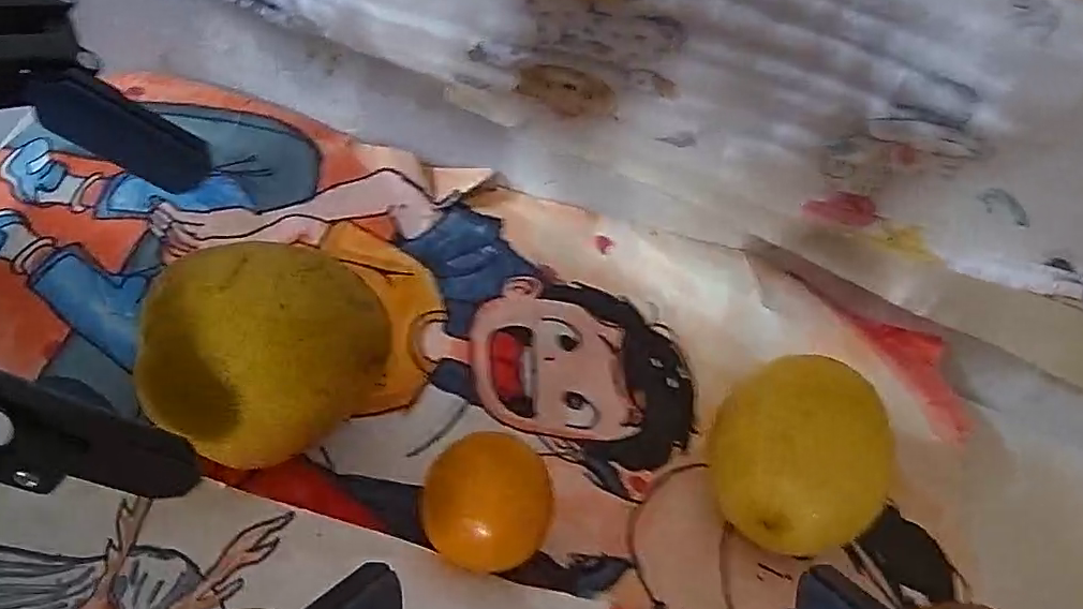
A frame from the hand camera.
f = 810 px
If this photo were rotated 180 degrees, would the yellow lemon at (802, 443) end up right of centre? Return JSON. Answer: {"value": "no"}
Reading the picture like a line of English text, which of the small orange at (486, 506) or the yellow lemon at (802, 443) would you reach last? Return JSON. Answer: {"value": "the yellow lemon"}
